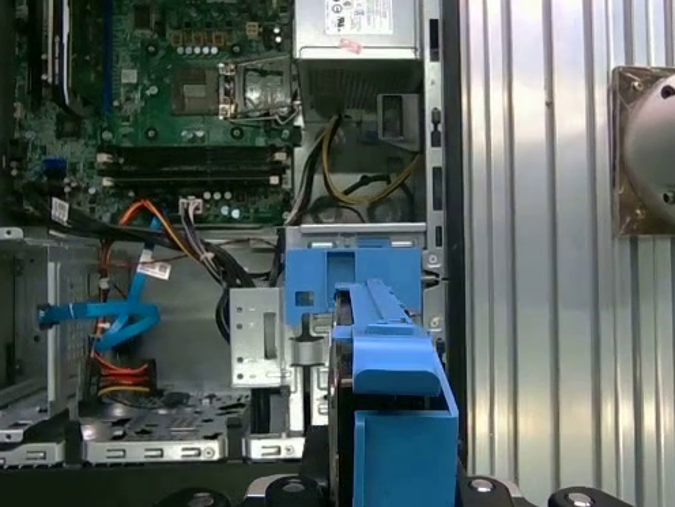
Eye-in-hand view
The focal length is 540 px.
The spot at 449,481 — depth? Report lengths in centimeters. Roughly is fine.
11 centimeters

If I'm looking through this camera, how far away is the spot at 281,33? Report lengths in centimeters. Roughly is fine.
48 centimeters

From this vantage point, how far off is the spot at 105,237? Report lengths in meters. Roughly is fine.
0.42 meters

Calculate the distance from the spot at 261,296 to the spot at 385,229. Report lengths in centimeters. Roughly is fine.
9 centimeters

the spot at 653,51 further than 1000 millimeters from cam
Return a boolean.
false

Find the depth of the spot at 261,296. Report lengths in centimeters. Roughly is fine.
33 centimeters

